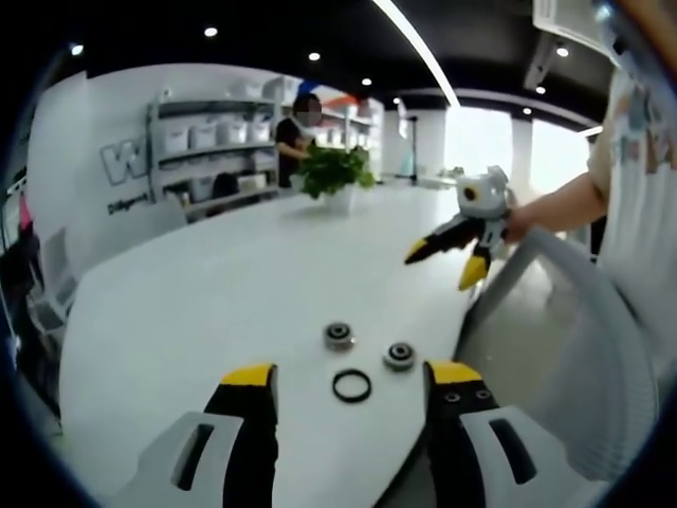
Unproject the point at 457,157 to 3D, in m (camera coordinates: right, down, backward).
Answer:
(2.462, -2.284, -4.162)

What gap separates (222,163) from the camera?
7.390 feet

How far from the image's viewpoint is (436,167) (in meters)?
4.49

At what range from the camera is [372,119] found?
3.86m

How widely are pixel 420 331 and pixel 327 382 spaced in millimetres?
158

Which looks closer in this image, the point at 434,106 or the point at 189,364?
the point at 189,364

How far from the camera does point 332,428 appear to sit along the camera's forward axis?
0.601 ft

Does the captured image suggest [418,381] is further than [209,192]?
No

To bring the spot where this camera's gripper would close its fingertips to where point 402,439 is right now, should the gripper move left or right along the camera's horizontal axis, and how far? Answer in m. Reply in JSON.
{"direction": "right", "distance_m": 0.053}

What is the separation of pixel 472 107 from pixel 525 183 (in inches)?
80.06

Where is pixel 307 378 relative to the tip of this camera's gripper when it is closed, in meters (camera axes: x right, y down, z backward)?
(-0.050, 0.083, -0.127)

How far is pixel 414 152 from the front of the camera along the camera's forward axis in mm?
1998

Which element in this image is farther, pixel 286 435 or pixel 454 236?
pixel 454 236

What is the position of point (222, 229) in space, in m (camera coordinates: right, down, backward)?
(-0.516, -0.132, -0.837)

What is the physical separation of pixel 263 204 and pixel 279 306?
104.0cm

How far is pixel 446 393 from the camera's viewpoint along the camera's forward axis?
74mm

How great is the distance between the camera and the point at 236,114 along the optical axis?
2102mm

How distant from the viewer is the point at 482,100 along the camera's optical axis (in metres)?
3.32

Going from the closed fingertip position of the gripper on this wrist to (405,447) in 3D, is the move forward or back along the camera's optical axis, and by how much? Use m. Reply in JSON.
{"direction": "forward", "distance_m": 0.043}

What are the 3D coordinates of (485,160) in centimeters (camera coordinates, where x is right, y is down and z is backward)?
(301.4, -217.5, -385.7)

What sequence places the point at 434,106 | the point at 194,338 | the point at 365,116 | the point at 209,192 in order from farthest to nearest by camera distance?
1. the point at 434,106
2. the point at 365,116
3. the point at 209,192
4. the point at 194,338

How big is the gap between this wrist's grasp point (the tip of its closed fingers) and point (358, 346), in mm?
187

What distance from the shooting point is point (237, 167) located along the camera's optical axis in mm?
2430

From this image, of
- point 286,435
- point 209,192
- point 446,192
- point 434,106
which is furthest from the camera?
point 434,106

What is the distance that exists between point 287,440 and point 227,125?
2.37 meters

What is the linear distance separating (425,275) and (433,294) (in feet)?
0.24

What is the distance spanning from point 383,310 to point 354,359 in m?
0.11
